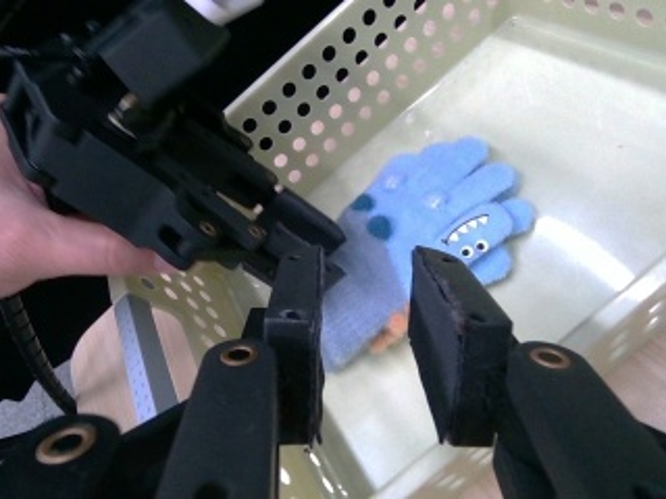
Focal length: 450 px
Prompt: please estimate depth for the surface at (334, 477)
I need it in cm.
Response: That's 20.7cm.

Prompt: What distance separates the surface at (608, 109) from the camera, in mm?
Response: Estimated at 233mm.

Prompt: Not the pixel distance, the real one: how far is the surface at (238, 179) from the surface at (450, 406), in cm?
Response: They're about 16.4cm apart.

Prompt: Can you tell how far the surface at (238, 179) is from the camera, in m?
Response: The camera is 0.214m from the surface at (238, 179).

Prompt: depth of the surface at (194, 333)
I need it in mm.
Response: It's 234mm away.

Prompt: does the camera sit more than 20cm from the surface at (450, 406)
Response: no

